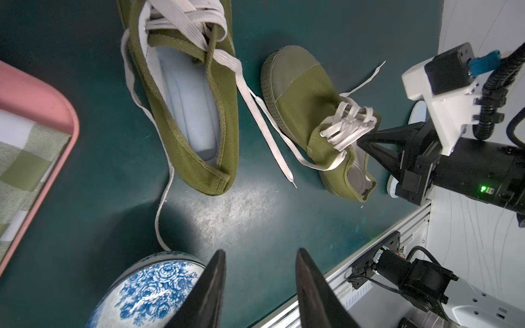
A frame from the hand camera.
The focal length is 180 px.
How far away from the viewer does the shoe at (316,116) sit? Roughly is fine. roughly 25 cm
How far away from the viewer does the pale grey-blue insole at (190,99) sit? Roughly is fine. roughly 19 cm
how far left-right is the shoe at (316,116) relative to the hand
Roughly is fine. right 8 cm
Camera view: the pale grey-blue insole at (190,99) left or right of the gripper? left
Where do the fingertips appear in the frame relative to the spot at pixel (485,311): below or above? above
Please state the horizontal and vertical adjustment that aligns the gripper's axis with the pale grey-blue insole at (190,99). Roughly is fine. left 7 cm, up 5 cm
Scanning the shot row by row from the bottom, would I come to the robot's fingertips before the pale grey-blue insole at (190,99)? yes
